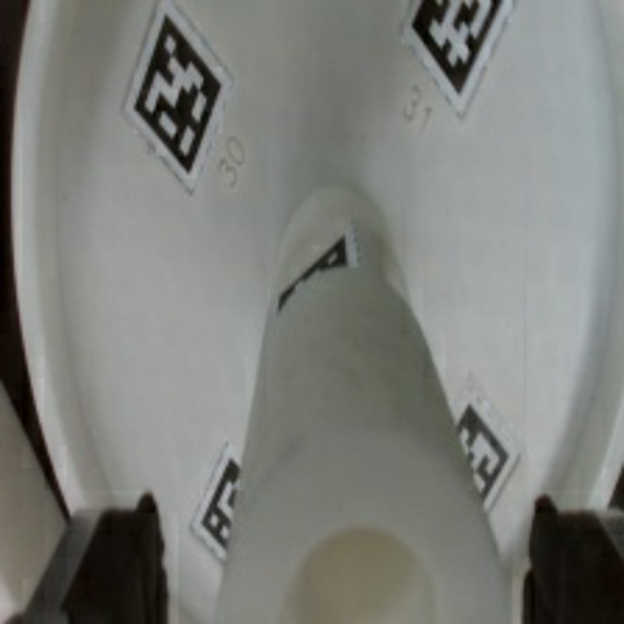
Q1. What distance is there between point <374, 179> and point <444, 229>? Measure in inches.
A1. 1.0 in

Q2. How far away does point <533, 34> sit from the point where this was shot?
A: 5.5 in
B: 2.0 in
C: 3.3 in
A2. A

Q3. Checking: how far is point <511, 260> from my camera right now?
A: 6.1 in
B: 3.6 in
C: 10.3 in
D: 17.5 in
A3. A

